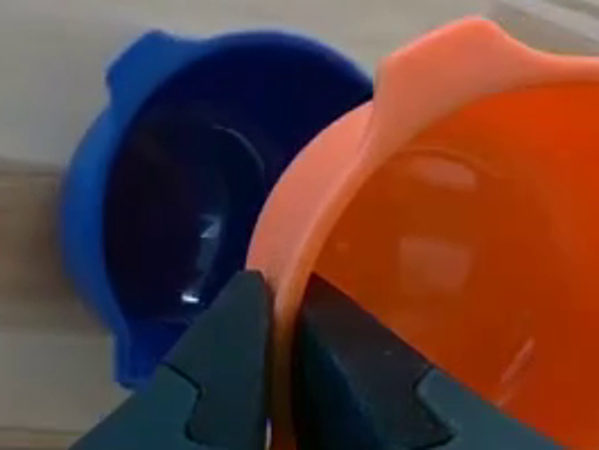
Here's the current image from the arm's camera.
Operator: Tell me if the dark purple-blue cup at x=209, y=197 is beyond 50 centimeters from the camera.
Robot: Nope
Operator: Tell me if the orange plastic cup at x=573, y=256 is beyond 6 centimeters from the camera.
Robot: Yep
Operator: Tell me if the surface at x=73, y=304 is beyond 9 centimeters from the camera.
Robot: Yep
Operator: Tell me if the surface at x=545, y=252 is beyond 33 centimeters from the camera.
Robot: Nope
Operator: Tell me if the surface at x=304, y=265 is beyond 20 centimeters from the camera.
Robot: Nope
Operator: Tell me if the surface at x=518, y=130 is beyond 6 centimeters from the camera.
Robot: Yep
